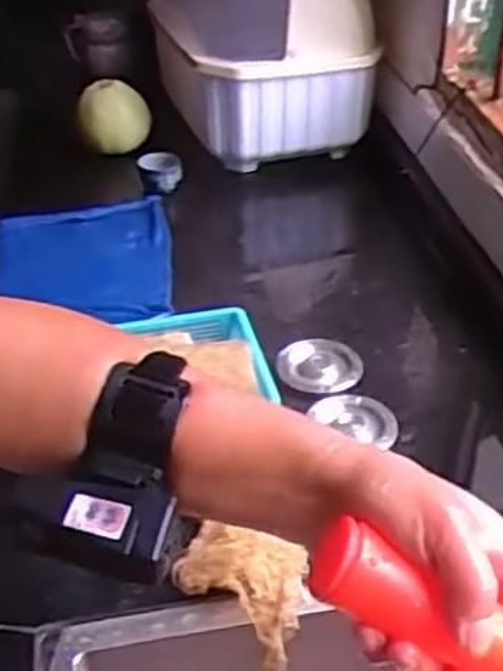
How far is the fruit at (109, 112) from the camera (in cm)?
118.1
